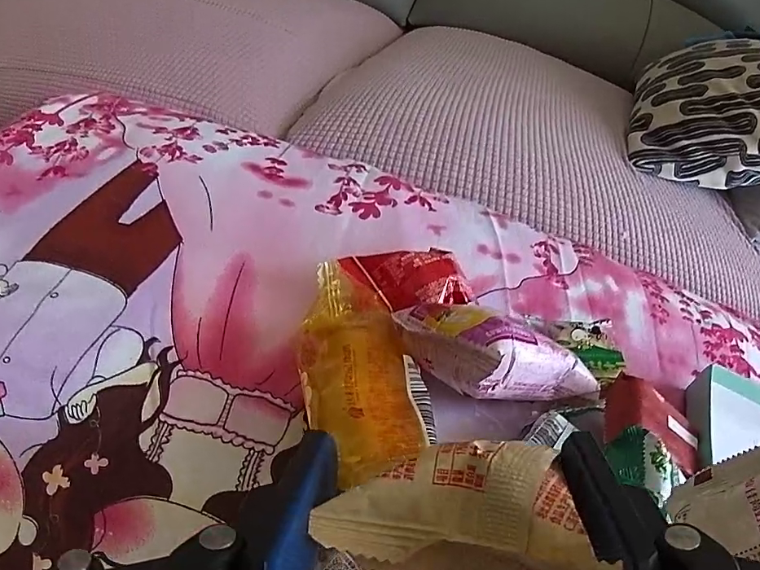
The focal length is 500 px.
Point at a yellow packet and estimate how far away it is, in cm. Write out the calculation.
Location: (366, 395)
Edges: (303, 392), (399, 345)
Size in pixels = √((399 - 303)² + (392 - 345)²) = 107 px
Physical size ≈ 4.3 cm
Distance from the camera = focal length · physical size / size in pixels = 500 · 4.3 / 107 = 20.1 cm
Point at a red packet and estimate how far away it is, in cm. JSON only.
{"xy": [634, 402], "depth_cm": 24.5}
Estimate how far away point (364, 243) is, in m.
0.314
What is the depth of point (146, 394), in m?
0.199
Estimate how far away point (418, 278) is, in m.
0.245
